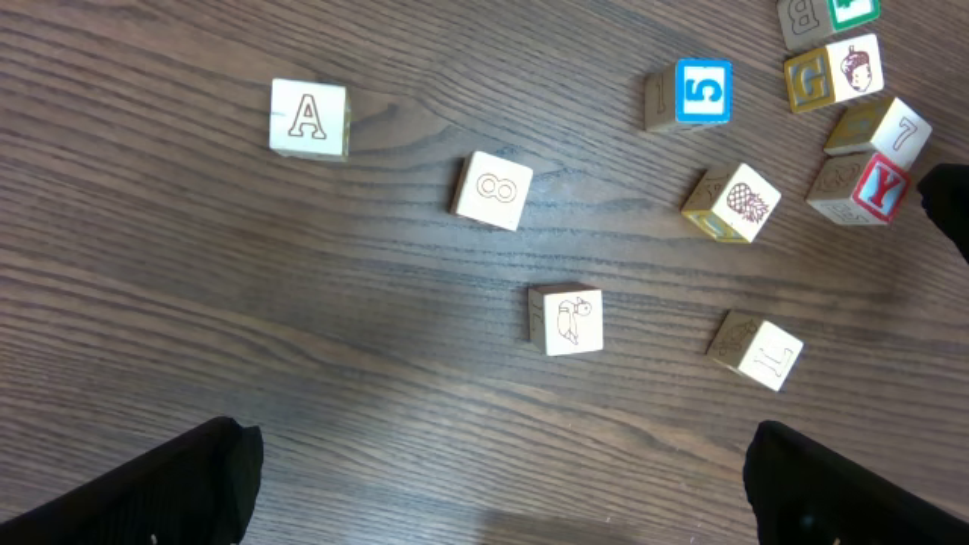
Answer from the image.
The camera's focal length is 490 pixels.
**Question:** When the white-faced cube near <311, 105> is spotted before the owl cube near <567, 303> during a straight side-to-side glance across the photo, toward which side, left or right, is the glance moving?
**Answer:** Right

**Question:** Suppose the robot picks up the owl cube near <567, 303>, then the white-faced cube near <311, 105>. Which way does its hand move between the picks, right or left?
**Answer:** Left

